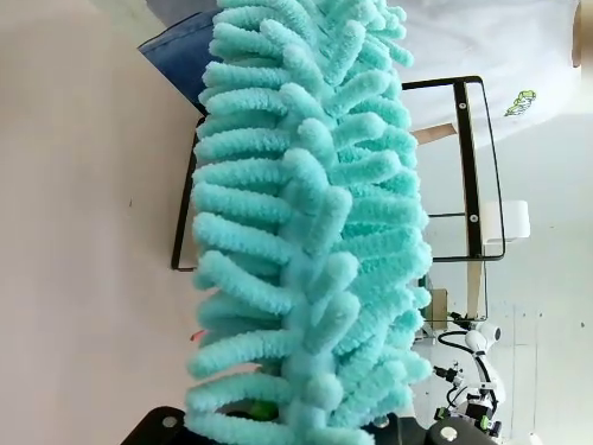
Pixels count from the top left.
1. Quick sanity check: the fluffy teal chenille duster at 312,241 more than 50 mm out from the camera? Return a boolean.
True
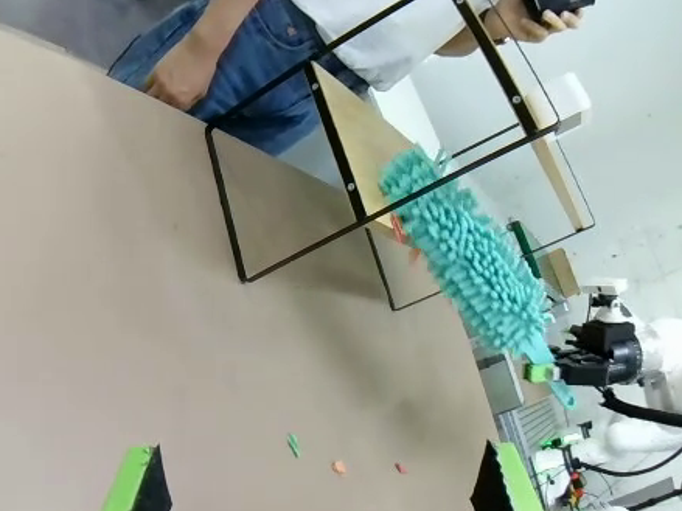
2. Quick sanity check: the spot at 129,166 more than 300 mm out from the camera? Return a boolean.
True
